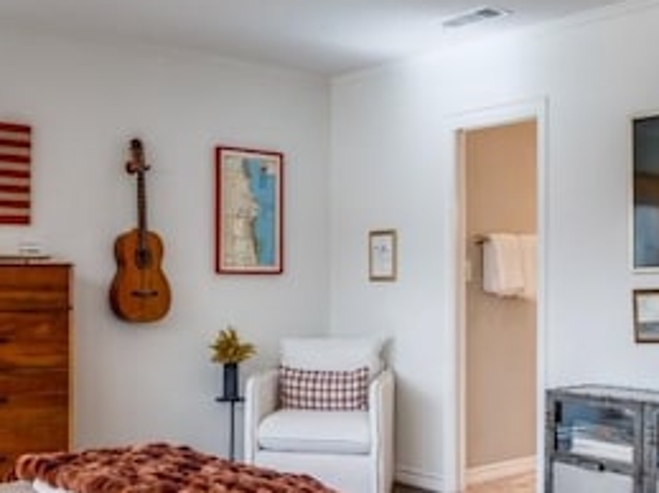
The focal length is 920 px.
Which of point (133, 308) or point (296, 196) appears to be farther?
point (296, 196)

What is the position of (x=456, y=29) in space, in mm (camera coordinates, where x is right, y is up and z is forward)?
(669, 1161, 5054)

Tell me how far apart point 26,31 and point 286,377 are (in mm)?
2382

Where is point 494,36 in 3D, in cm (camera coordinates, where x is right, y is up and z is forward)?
(90, 115, 520)

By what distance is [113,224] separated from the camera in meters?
5.07

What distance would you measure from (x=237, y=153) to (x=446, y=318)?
160 cm

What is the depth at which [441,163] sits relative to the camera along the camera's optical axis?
5502 mm

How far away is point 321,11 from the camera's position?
4.65 metres

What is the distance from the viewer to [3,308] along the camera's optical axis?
4113 mm

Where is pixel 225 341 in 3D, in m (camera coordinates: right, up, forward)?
(-0.62, -0.57, 5.37)

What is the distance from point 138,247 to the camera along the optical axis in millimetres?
5086

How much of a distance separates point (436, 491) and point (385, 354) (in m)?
0.89

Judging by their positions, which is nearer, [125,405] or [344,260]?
[125,405]

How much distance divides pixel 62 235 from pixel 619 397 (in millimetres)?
2901

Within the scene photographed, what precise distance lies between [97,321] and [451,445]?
7.13ft

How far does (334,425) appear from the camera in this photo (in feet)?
16.0

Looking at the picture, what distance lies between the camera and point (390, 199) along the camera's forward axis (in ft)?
19.0

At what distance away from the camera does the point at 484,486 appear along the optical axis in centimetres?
556

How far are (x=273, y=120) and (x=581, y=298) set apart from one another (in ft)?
7.32

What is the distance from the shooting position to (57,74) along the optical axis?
4.88 meters

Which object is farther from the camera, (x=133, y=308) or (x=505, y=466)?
(x=505, y=466)
